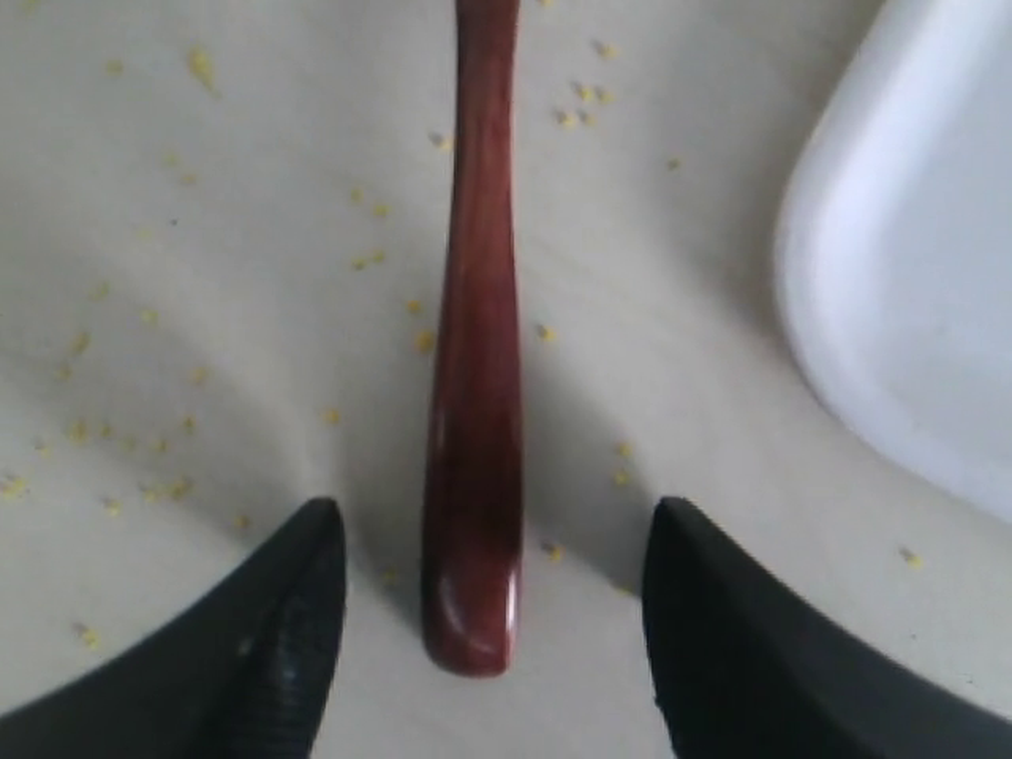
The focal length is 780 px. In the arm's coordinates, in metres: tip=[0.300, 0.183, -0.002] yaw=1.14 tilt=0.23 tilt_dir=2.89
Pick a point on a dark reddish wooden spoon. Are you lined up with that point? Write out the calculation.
Dark reddish wooden spoon: pixel (472, 525)
Going straight down, the gripper lands at: (499, 545)
Offset right in the image ~ -0.005 m
Offset up in the image ~ 0.003 m
Image right, in the arm's axes = (cos(yaw), sin(yaw)) = (cos(1.14), sin(1.14)) = (0.418, 0.909)
Image up, in the arm's axes = (-sin(yaw), cos(yaw)) = (-0.909, 0.418)
Move = offset right * image right + offset up * image up = -0.005 * (0.418, 0.909) + 0.003 * (-0.909, 0.418) = (-0.005, -0.003) m
Target = tip + move = (0.300, 0.183) + (-0.005, -0.003) = (0.295, 0.180) m
Length of the move = sqrt((-0.005)**2 + (-0.003)**2) = 0.006 m
Lined up (within 0.02 m)? 0.006 < 0.02, so yes
